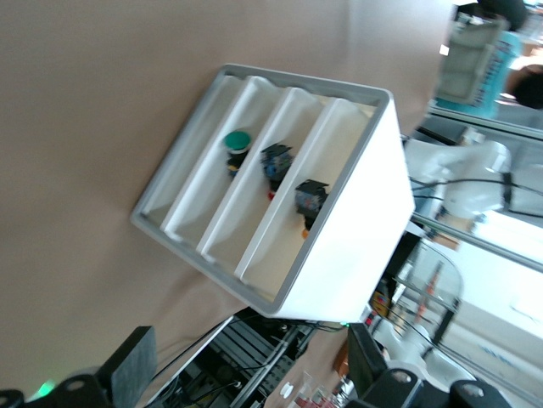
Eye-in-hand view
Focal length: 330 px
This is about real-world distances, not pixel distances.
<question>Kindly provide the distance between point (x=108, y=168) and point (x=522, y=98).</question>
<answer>Approximately 202.3 centimeters.</answer>
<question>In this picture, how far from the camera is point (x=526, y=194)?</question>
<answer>I'd say 76.2 centimeters.</answer>
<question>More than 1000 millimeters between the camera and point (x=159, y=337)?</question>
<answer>no</answer>
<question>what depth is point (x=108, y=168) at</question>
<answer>Somewhere near 44.7 centimeters.</answer>
